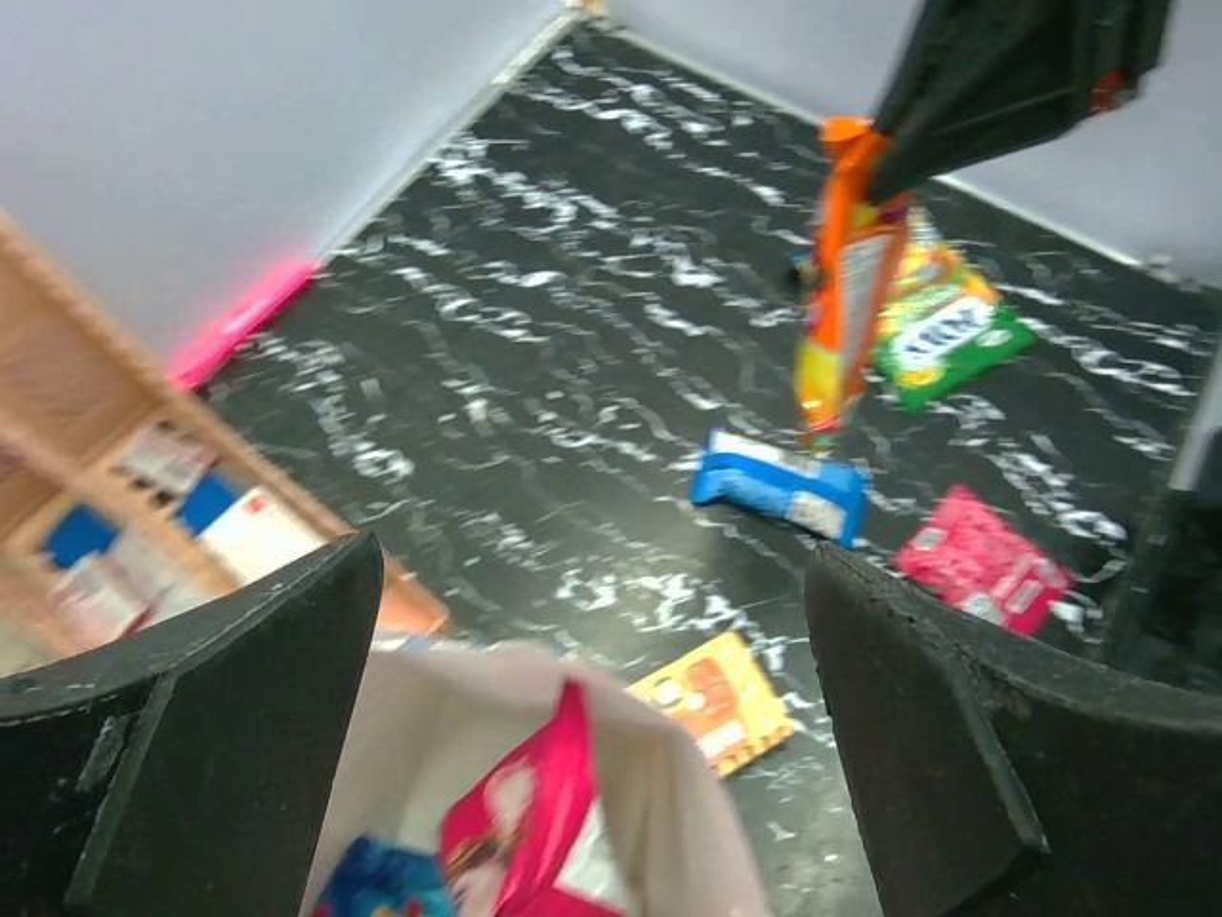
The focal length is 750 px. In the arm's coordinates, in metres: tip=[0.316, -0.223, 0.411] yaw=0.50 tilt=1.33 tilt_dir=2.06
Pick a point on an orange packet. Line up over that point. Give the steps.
Orange packet: at (860, 237)
Going straight down, the gripper lands at: (581, 698)
Gap right in the image ≈ 0.116 m
Gap up in the image ≈ 0.181 m
Image right, in the arm's axes = (cos(yaw), sin(yaw)) = (cos(0.50), sin(0.50)) = (0.878, 0.479)
Image up, in the arm's axes = (-sin(yaw), cos(yaw)) = (-0.479, 0.878)
Move = gap right × image right + gap up × image up = 0.116 × (0.878, 0.479) + 0.181 × (-0.479, 0.878) = (0.015, 0.214) m
Goal = tip + move = (0.316, -0.223) + (0.015, 0.214) = (0.331, -0.009) m
Length of the move = √(0.015² + 0.214²) = 0.215 m
Lined up to begin with (within 0.02 m)? 0.215 ≥ 0.02, so no
